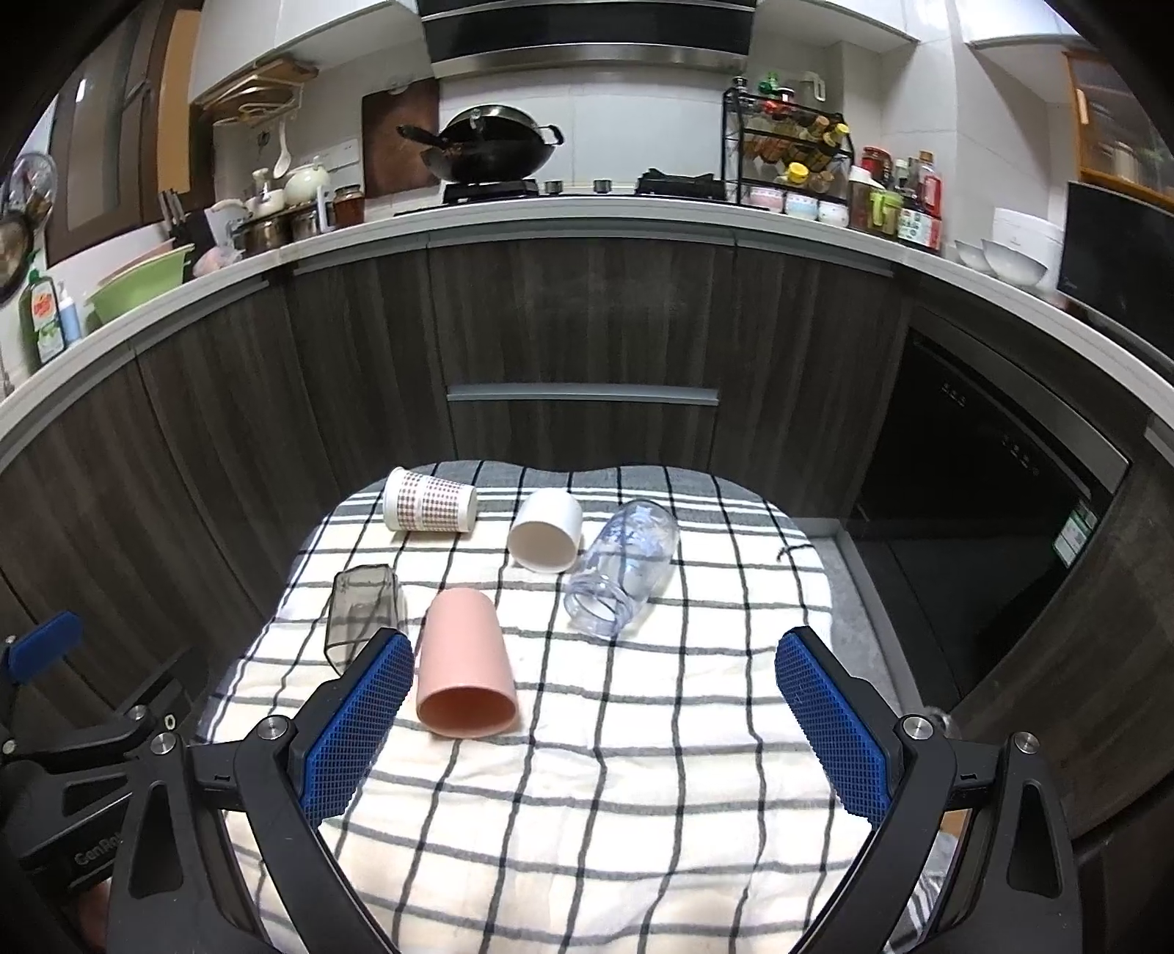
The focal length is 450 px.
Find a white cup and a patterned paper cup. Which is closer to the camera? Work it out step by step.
White cup: pixel (548, 525), depth ≈ 41.0 cm
Patterned paper cup: pixel (417, 501), depth ≈ 45.5 cm
Comparison: 41.0 < 45.5
Closer: white cup
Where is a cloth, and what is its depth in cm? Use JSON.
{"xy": [658, 803], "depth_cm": 26.6}
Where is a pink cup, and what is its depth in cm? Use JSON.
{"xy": [467, 634], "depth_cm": 31.4}
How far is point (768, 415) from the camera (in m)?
0.938
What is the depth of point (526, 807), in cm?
26.2
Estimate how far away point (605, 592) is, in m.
0.360
